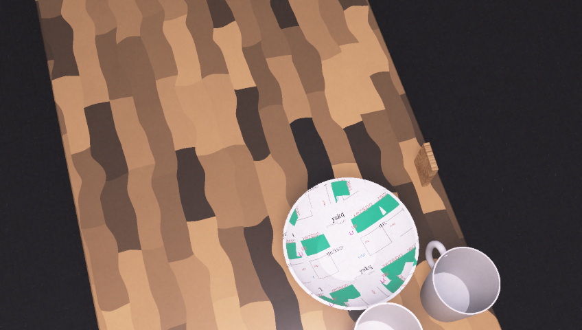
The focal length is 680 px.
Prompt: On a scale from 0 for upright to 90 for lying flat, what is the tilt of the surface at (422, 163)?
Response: 0 deg

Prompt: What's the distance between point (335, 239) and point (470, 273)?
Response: 20.2 cm

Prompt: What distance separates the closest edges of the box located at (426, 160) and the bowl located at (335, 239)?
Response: 6.6 cm

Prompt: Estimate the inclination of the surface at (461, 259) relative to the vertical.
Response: 4 deg

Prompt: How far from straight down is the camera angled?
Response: 22 deg

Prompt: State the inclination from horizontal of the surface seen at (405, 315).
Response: 90 deg

